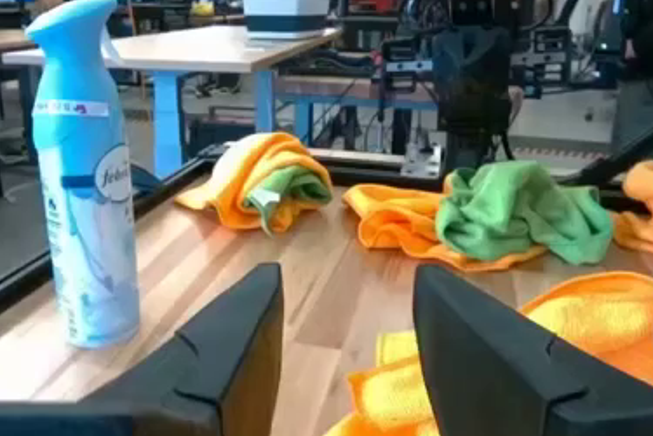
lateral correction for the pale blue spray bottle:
left by 155 millimeters
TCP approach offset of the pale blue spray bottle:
253 millimeters
